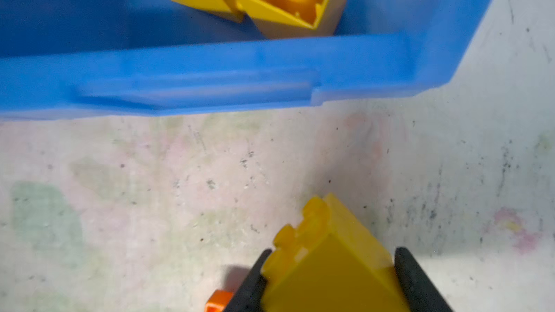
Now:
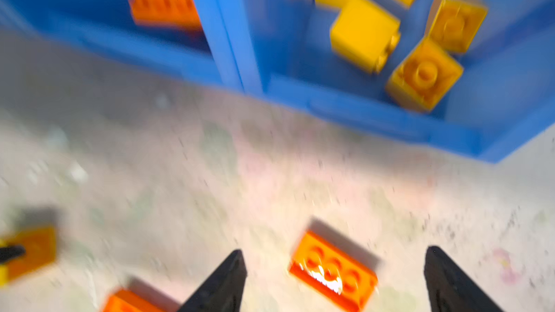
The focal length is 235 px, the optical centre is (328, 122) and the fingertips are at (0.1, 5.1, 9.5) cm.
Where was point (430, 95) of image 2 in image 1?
[313, 6]
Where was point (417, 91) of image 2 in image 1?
[285, 7]
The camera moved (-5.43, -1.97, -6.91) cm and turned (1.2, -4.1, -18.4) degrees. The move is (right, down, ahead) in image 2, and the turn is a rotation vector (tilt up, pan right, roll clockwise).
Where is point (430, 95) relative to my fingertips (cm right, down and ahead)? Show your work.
Match in image 1: (313, 6)
Lens distortion: small
Corrected for the turn = (313, 6) rotated by (-1.2, 4.1, 18.4) degrees = (366, 15)
Disparity in y = 15 - 95 = -80 px
Pixels from centre = 15 - 122 = -107 px
Depth = (focal length × move down - pixels from centre × move ahead) / disparity = (235 × (-1.97) - (-107) × (-6.91)) / (-80) = (-462.95 - 739.37) / (-80) = -1202.32 / (-80) = 15.0 cm
Right of the camera = (x - centre x) × depth / focal length = (430 - 328) × 15.0 / 235 = 6.5 cm
Down from the camera = (y - centre y) × depth / focal length = (95 - 122) × 15.0 / 235 = -1.7 cm
Offset = (right, down, depth) - fingertips = (6.5, -1.7, 15.0) - (0.1, 5.1, 9.5) = (6.4, -6.8, 5.5) cm
Between the fingers? no
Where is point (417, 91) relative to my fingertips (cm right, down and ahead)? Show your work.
Match in image 1: (285, 7)
Lens distortion: small
Corrected for the turn = (285, 7) rotated by (-1.2, 4.1, 18.4) degrees = (339, 9)
Disparity in y = 9 - 91 = -82 px
Pixels from centre = 9 - 122 = -113 px
Depth = (focal length × move down - pixels from centre × move ahead) / disparity = (235 × (-1.97) - (-113) × (-6.91)) / (-82) = (-462.95 - 780.83) / (-82) = -1243.78 / (-82) = 15.2 cm
Right of the camera = (x - centre x) × depth / focal length = (417 - 328) × 15.2 / 235 = 5.8 cm
Down from the camera = (y - centre y) × depth / focal length = (91 - 122) × 15.2 / 235 = -2.0 cm
Offset = (right, down, depth) - fingertips = (5.8, -2.0, 15.2) - (0.1, 5.1, 9.5) = (5.7, -7.1, 5.7) cm
Between the fingers? no
